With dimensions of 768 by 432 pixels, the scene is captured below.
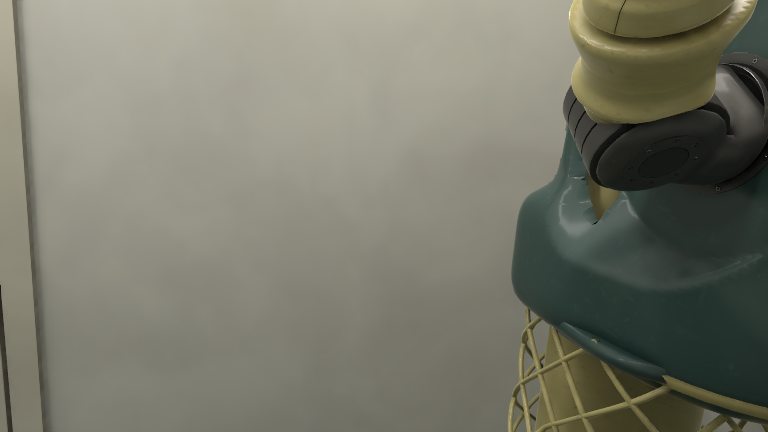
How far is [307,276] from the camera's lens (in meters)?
1.165

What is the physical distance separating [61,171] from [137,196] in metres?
0.179

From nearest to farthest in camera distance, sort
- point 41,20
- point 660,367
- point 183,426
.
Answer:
point 660,367 < point 41,20 < point 183,426

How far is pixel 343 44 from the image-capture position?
1074 millimetres

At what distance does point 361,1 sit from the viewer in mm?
1063

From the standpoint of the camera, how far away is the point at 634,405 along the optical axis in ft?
1.738

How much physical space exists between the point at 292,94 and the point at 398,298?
62.9 cm

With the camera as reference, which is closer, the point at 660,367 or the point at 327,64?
the point at 660,367

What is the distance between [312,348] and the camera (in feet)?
3.950

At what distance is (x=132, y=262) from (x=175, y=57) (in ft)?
1.736

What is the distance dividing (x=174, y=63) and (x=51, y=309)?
0.703m

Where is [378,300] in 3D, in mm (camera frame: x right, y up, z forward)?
(-16, -242, 1208)

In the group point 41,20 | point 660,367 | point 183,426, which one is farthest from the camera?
point 183,426

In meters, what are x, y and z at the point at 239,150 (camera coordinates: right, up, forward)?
(-0.370, 0.168, 1.082)

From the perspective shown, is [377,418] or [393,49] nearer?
[393,49]

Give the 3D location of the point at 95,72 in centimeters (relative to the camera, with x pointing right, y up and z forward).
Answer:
(-68.6, 34.1, 100.4)

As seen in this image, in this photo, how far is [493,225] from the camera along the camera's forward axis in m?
1.220

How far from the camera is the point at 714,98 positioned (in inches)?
15.45

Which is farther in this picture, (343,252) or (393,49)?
(343,252)

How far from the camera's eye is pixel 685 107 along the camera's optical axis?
0.369 meters

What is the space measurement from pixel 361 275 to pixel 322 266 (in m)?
0.112

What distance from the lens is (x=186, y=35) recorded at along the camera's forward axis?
1018 millimetres

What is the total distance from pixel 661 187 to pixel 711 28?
0.280 metres
